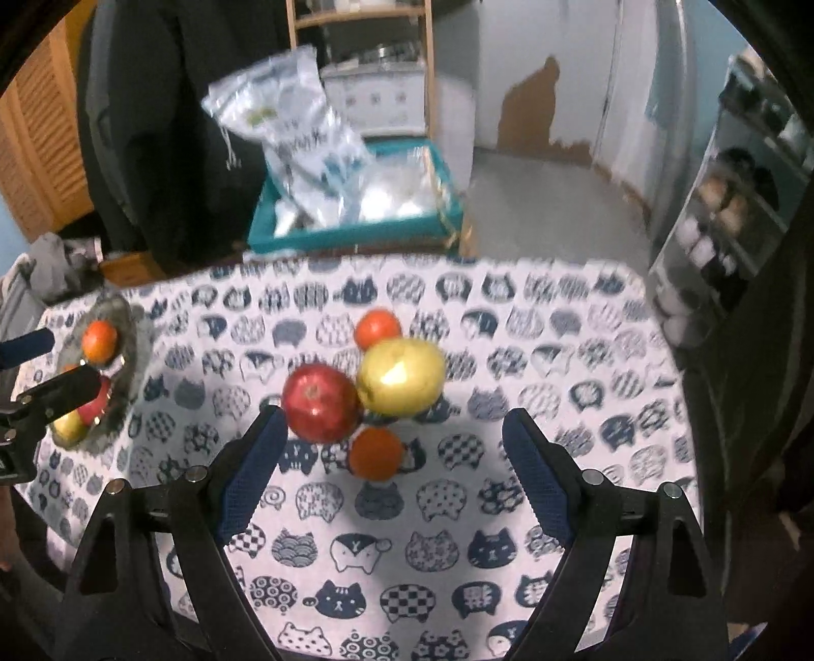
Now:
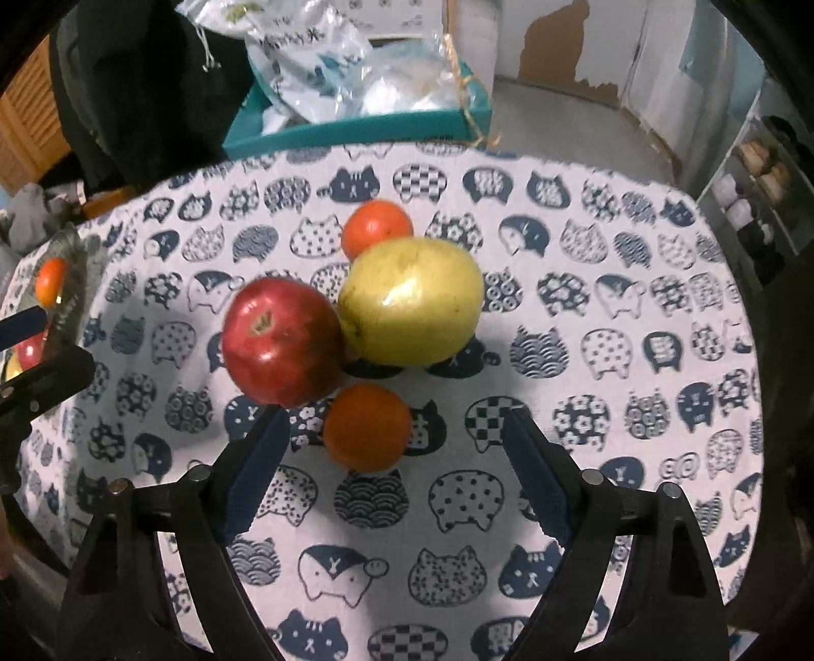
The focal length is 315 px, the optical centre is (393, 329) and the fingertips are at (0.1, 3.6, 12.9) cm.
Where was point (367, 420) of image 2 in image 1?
[376, 450]
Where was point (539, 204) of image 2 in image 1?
[490, 299]
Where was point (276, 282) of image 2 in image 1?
[319, 366]
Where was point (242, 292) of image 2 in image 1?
[296, 371]
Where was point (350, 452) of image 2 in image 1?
[365, 472]
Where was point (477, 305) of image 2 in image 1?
[443, 377]
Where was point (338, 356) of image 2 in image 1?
[355, 411]
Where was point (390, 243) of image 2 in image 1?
[387, 341]
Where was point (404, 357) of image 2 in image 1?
[397, 411]
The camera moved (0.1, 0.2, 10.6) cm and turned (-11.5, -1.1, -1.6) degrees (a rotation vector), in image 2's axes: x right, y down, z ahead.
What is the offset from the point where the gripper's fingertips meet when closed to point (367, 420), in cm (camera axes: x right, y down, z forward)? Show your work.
In image 1: (376, 450)
Lens distortion: too large to triangulate
Depth by eye ≈ 13.7 cm
Right of the camera ≈ -1.2 cm
Down from the camera ≈ 4.1 cm
Offset = (right, down, depth) − fingertips = (-1.2, 4.1, 13.7) − (0.1, 3.6, 12.9) = (-1.3, 0.5, 0.8) cm
Would closing now pinch that exact spot? maybe
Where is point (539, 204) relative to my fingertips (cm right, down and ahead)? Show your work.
In image 1: (490, 299)
Lens distortion: too large to triangulate
Depth by eye ≈ 21.1 cm
Right of the camera ≈ 11.2 cm
Down from the camera ≈ -9.7 cm
Offset = (right, down, depth) − fingertips = (11.2, -9.7, 21.1) − (0.1, 3.6, 12.9) = (11.1, -13.3, 8.2) cm
Would closing now pinch that exact spot? no
